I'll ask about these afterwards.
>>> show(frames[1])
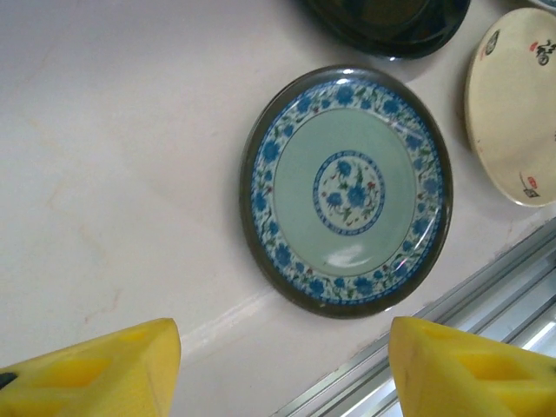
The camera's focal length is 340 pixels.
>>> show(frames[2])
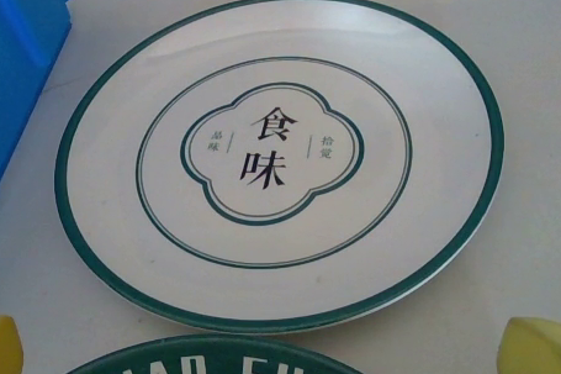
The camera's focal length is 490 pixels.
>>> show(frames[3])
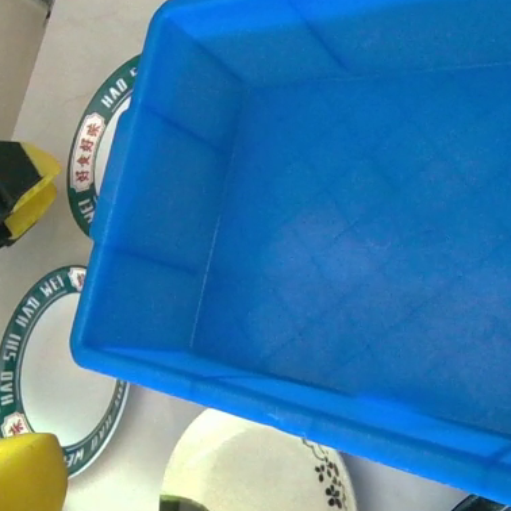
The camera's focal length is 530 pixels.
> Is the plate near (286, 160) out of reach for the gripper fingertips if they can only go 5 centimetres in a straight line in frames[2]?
Yes.
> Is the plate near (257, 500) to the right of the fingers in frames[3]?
No.
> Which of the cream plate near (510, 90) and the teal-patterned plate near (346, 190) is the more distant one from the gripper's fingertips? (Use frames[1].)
The cream plate.
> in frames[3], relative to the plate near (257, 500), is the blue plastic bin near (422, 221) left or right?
Right.
